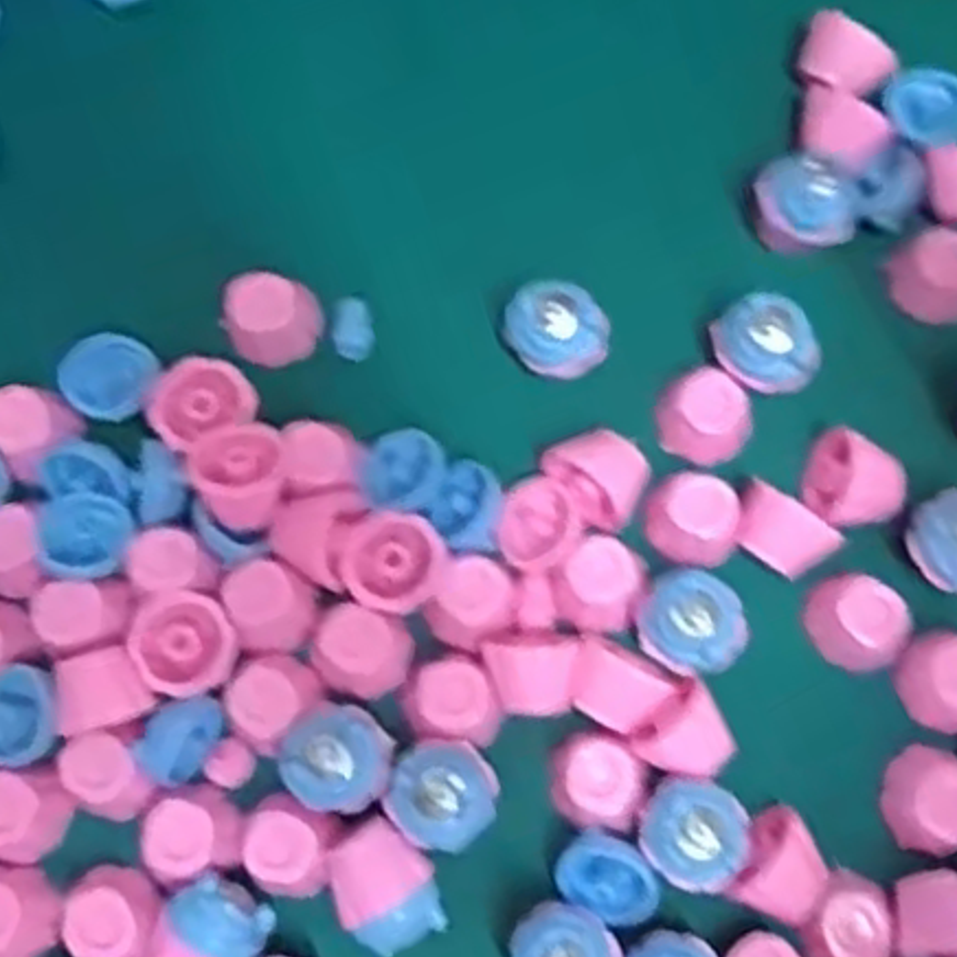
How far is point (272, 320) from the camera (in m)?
0.29
